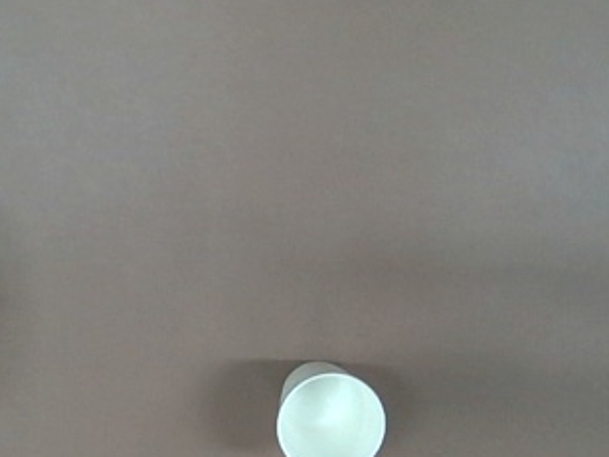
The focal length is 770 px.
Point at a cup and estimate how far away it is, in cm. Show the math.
Position in the image: (333, 422)
Edges: (277, 420), (384, 420)
Apparent size = 384 − 277 = 107 px
Actual size ≈ 7.5 cm
Depth = focal length × actual size / apparent size = 770 × 7.5 / 107 = 54.0 cm
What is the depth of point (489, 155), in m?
0.604
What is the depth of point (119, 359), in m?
0.619
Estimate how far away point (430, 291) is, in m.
0.619
